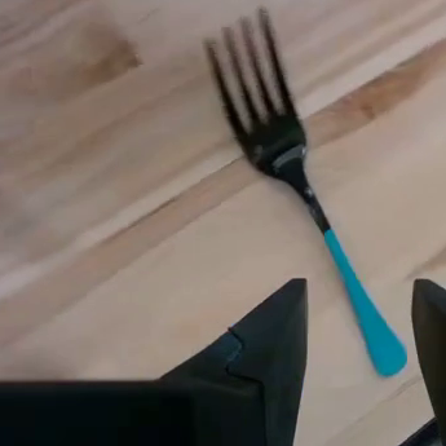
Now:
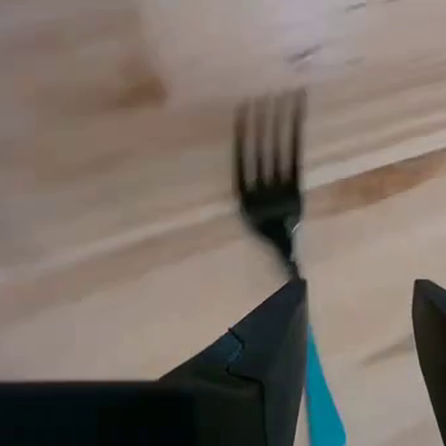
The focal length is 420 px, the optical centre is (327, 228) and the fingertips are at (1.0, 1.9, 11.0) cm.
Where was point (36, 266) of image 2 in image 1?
[68, 250]
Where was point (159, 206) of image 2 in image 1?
[165, 167]
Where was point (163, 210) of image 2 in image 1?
[170, 170]
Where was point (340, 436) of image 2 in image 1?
[400, 355]
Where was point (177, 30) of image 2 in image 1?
out of view
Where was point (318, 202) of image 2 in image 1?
[321, 127]
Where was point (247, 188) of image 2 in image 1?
[245, 130]
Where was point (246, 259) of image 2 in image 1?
[264, 201]
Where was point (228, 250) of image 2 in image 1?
[244, 196]
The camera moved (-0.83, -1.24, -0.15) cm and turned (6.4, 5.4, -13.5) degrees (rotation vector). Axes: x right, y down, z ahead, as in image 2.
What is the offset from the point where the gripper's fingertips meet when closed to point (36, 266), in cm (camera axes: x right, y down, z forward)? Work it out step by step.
Same point in image 1: (68, 250)
Lens distortion: small
With the camera's turn undone = (68, 250) rotated by (-6.4, -5.4, 13.5) degrees = (5, 229)
Parallax in y = 229 - 266 = -37 px
Pixels from centre = 229 - 228 = 1 px
Depth = (focal length * move down - pixels from centre * move ahead) / parallax = (420 * (-1.24) - 1 * (-0.15)) / (-37) = (-520.8 - (-0.15)) / (-37) = -520.65 / (-37) = 14.1 cm
Right of the camera = (x - centre x) * depth / focal length = (36 - 327) * 14.1 / 420 = -9.8 cm
Down from the camera = (y - centre y) * depth / focal length = (266 - 228) * 14.1 / 420 = 1.3 cm
Offset = (right, down, depth) - fingertips = (-9.8, 1.3, 14.1) - (1.0, 1.9, 11.0) = (-10.8, -0.6, 3.1) cm
Between the fingers? no
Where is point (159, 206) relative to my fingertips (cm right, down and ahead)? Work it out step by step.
Same point in image 1: (165, 167)
Lens distortion: small
With the camera's turn undone = (165, 167) rotated by (-6.4, -5.4, 13.5) degrees = (135, 171)
Parallax in y = 171 - 206 = -35 px
Pixels from centre = 171 - 228 = -57 px
Depth = (focal length * move down - pixels from centre * move ahead) / parallax = (420 * (-1.24) - (-57) * (-0.15)) / (-35) = (-520.8 - 8.55) / (-35) = -529.35 / (-35) = 15.1 cm
Right of the camera = (x - centre x) * depth / focal length = (159 - 327) * 15.1 / 420 = -6.0 cm
Down from the camera = (y - centre y) * depth / focal length = (206 - 228) * 15.1 / 420 = -0.8 cm
Offset = (right, down, depth) - fingertips = (-6.0, -0.8, 15.1) - (1.0, 1.9, 11.0) = (-7.0, -2.7, 4.1) cm
Between the fingers? no
